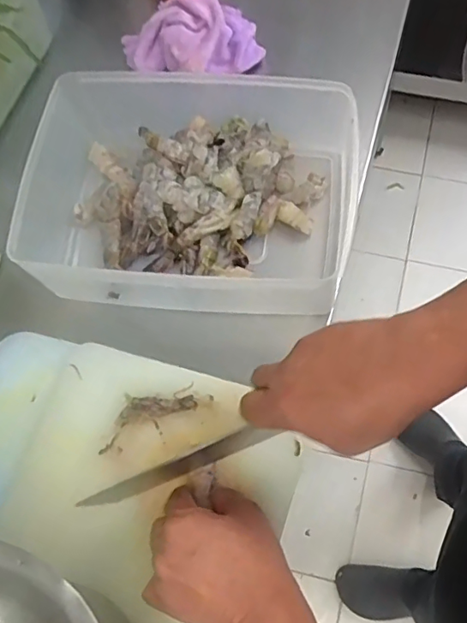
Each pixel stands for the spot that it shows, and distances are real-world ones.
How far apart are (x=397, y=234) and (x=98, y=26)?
97.7cm

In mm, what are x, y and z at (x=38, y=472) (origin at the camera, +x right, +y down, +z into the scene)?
(-185, 158, 527)

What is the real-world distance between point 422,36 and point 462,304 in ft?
3.831

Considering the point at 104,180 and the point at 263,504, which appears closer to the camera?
the point at 263,504

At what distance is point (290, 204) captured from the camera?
0.612m

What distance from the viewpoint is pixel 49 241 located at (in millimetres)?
663

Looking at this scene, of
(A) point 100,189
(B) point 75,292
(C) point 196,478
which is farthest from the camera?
(A) point 100,189

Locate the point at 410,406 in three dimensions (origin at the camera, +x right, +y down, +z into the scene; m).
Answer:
(0.111, 0.061, 0.318)

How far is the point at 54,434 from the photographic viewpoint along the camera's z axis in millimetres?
542

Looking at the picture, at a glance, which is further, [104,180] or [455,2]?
[455,2]

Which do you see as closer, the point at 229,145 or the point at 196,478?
the point at 196,478

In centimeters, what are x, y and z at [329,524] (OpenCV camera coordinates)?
(23.7, 52.9, 124.8)

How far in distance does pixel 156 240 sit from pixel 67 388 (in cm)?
19.1

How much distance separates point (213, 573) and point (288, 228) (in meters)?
0.383

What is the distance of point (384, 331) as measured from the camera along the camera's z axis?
0.332m

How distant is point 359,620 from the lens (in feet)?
3.739

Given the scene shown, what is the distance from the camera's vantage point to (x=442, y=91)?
1.406 metres

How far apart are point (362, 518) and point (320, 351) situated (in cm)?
105.6

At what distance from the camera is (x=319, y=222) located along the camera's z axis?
61.9cm

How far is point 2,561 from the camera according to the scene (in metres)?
0.347

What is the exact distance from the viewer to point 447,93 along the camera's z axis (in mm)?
1406

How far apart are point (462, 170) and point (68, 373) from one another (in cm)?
137.6

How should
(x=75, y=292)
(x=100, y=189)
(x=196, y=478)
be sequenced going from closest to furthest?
(x=196, y=478) → (x=75, y=292) → (x=100, y=189)
